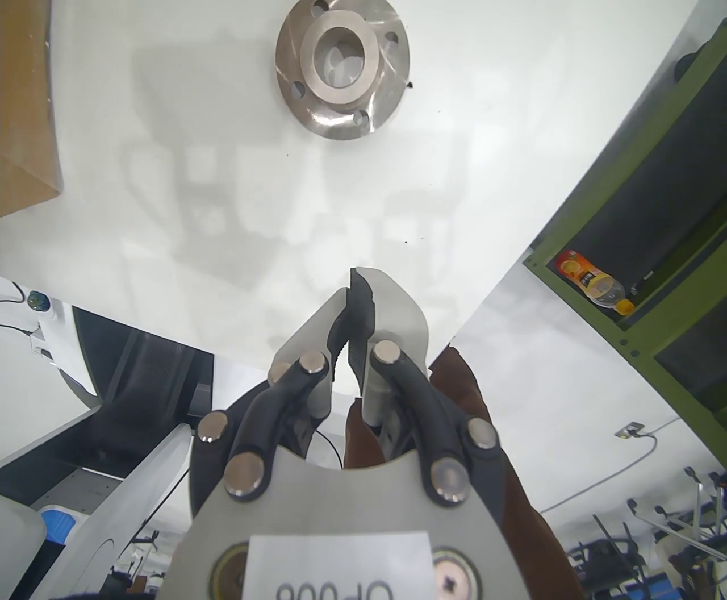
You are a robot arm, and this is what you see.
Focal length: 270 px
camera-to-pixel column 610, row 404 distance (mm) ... 1123
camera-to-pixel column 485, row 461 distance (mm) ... 63
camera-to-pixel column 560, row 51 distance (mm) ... 105
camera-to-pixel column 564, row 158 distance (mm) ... 127
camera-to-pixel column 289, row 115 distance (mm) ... 126
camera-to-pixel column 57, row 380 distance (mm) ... 1209
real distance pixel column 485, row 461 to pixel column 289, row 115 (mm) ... 152
